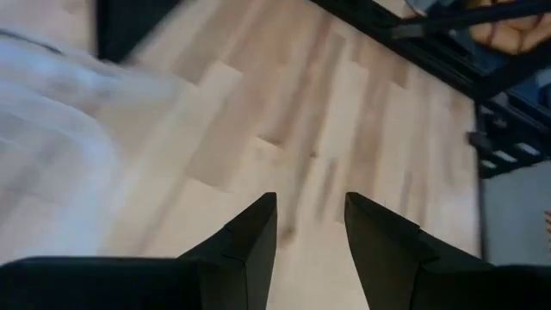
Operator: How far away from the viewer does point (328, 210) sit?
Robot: 33.7 centimeters
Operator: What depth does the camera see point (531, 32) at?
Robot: 116.7 centimeters
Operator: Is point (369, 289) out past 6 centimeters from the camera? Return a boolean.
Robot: true
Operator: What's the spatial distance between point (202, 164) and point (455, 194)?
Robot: 37.5 centimeters
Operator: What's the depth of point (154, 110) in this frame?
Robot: 31.1 centimeters
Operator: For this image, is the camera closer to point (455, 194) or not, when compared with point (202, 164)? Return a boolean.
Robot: false
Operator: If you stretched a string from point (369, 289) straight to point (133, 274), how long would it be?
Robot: 6.9 centimeters
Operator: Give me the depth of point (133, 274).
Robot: 3.5 centimeters
